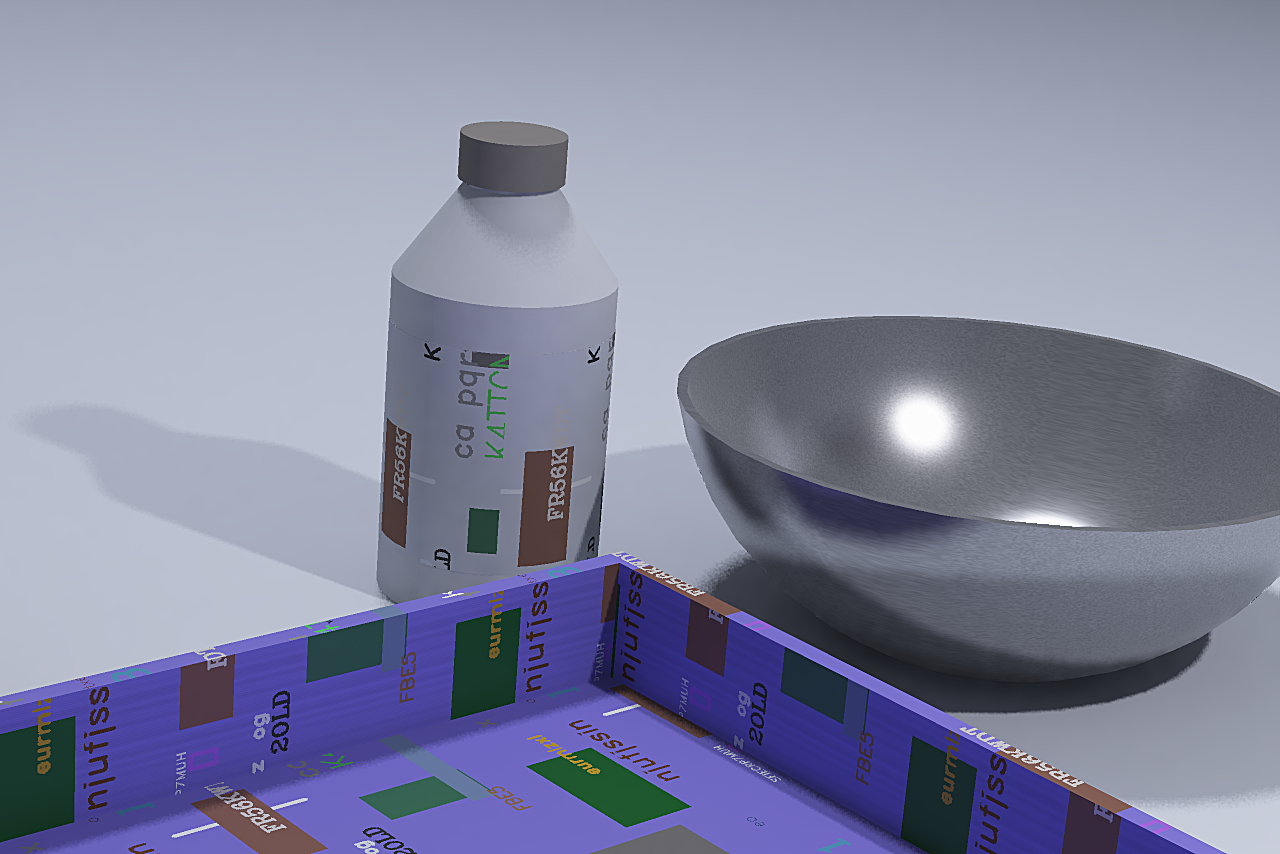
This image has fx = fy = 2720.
Going straight from point (1277, 1) to the bowl at (994, 458) covers 48.0 in.
The estimated distance from the bottle at (496, 376) to point (1193, 130) is 33.6 in.
The bottle at (496, 376) has a depth from the camera of 29.1 in.
